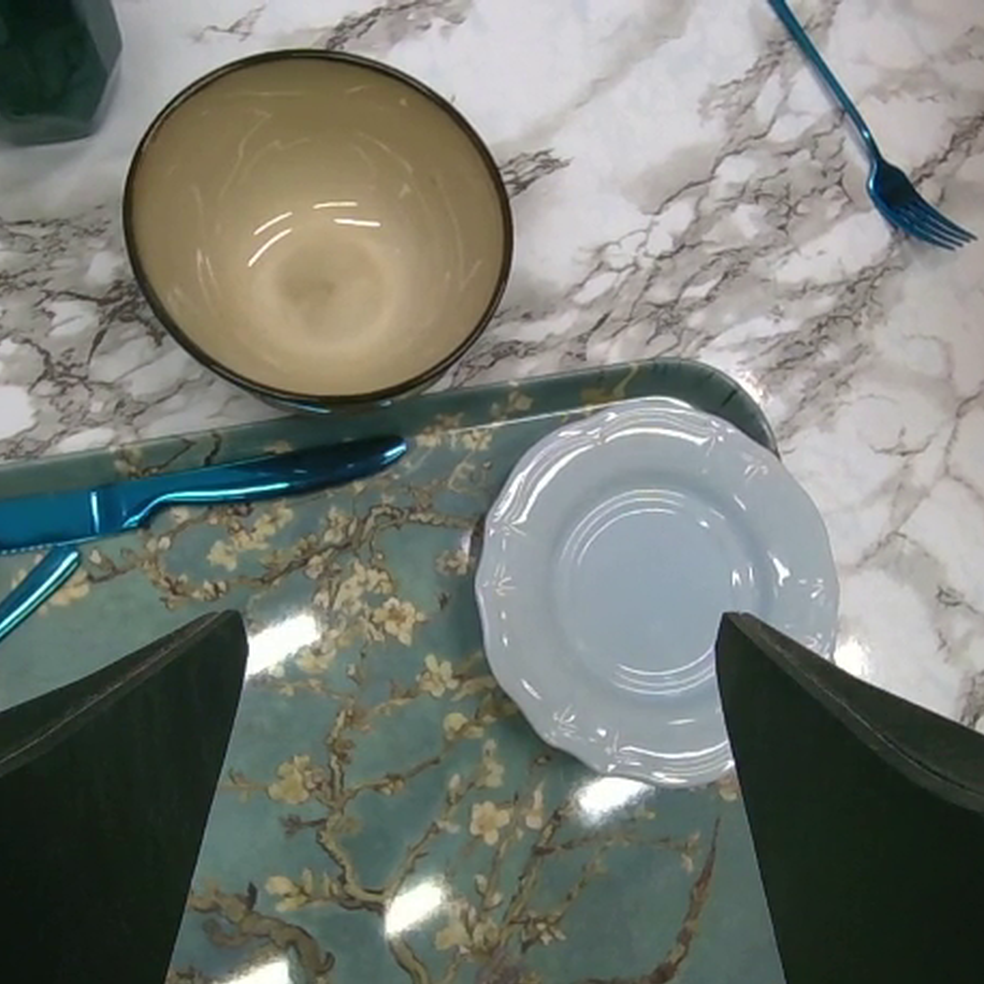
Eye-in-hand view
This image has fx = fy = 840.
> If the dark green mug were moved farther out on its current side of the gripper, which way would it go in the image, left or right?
Left.
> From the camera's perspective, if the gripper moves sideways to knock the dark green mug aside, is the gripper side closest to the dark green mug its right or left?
Left.
